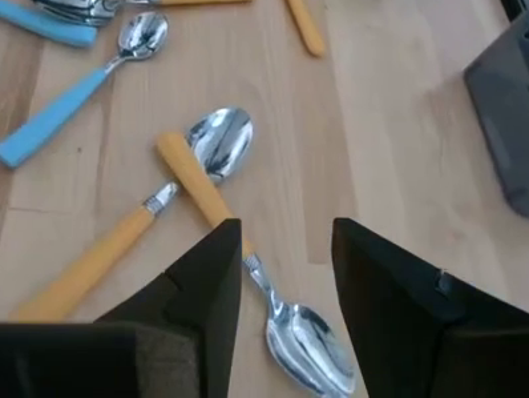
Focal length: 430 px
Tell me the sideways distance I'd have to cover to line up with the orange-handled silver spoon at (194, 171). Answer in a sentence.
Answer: Lining my fingers up with the orange-handled silver spoon at (194, 171) takes a sideways move of 43mm left.
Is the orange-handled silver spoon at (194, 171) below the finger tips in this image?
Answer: No.
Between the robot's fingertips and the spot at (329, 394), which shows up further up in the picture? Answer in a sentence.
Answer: In the picture, the robot's fingertips appear further up.
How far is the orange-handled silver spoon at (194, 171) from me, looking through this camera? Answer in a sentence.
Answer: In camera coordinates, the orange-handled silver spoon at (194, 171) has a depth of 273mm.
